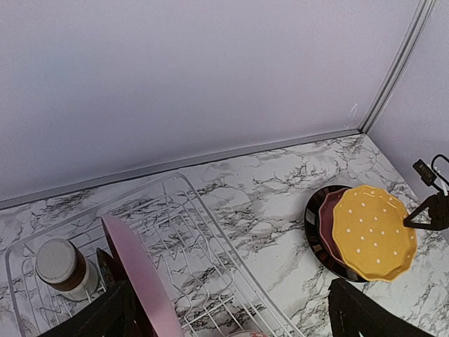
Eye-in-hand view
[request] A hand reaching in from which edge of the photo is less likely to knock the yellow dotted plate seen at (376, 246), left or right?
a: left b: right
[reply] a
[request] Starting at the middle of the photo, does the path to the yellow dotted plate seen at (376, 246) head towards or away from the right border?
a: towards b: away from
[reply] a
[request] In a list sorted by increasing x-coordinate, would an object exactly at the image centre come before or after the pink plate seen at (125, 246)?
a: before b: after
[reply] b
